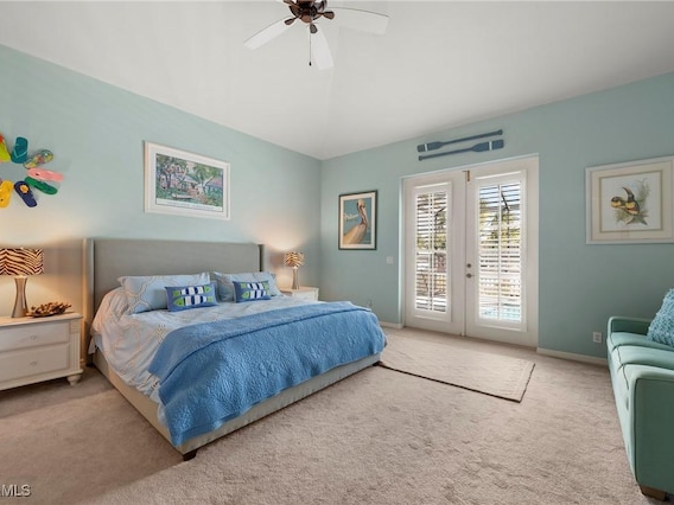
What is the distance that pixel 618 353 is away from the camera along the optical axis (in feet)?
7.53

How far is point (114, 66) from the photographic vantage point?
9.93ft

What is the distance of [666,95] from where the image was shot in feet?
9.98

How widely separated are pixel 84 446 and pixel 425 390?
2.38m

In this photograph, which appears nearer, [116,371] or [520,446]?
[520,446]

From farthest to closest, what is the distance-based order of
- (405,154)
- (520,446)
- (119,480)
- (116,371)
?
(405,154)
(116,371)
(520,446)
(119,480)

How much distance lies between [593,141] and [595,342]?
209cm

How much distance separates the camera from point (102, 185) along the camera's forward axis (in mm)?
3227

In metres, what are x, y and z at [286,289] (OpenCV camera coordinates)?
(-0.76, 0.56, 4.74)

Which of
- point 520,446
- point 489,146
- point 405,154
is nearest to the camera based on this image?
point 520,446

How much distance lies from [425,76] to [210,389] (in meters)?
3.45

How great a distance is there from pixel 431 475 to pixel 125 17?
3.88 m

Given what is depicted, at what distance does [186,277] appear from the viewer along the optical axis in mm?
3330

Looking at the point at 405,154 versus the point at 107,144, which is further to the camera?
the point at 405,154

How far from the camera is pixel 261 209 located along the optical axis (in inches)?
188

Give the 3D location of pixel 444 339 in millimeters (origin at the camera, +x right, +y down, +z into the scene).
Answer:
(1400, 1142, 4193)

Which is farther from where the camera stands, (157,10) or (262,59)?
(262,59)

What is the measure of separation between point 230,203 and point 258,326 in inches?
102

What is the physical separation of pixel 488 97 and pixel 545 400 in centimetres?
309

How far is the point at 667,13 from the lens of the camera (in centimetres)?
246

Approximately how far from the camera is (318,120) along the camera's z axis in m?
4.36

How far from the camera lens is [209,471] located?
1.66m

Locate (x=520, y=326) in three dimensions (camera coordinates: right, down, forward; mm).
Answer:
(2253, 914, 3972)
